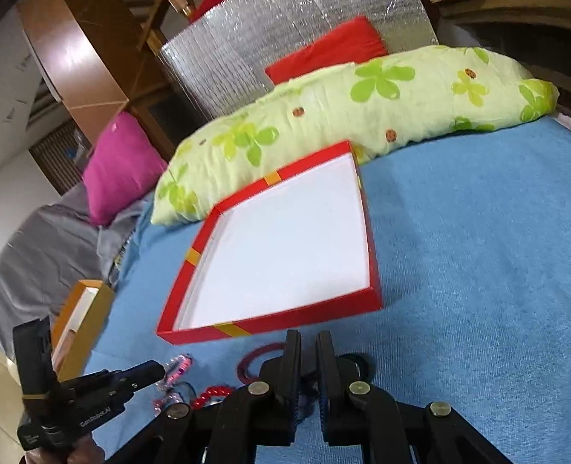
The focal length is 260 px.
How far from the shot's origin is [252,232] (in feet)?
1.228

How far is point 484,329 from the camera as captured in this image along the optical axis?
0.427ft

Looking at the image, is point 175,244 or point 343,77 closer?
point 343,77

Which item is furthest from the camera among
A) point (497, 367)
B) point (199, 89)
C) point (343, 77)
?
point (199, 89)

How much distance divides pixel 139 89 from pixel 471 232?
118.4 cm

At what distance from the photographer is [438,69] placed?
28.3 centimetres

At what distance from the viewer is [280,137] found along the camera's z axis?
1.326 feet

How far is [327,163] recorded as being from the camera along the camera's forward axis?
38.9 centimetres

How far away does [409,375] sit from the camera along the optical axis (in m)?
0.137

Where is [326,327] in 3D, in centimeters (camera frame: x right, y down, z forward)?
(3.3, 7.7, 20.1)

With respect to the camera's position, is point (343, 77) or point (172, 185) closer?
point (343, 77)

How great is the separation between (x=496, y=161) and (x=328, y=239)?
0.235m

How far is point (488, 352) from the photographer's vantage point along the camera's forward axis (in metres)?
0.117

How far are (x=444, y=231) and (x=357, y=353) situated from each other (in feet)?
0.445

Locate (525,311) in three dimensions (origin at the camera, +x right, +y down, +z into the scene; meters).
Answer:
(0.166, 0.048, 0.118)

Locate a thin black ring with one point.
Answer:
[358, 362]

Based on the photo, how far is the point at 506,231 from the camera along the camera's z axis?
170 mm

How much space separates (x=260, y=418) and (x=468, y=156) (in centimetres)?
35.2
